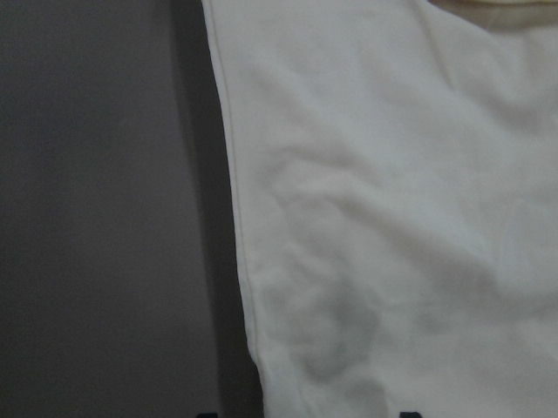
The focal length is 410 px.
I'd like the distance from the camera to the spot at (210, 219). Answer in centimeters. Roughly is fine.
About 18cm.

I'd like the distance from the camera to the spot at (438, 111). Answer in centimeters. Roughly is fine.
About 20cm.

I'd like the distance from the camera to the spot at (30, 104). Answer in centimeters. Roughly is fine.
About 18cm.

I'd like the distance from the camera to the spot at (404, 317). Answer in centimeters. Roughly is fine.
About 18cm.

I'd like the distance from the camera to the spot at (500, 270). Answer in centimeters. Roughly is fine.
About 18cm.

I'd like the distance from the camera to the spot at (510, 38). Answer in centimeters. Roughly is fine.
About 21cm.

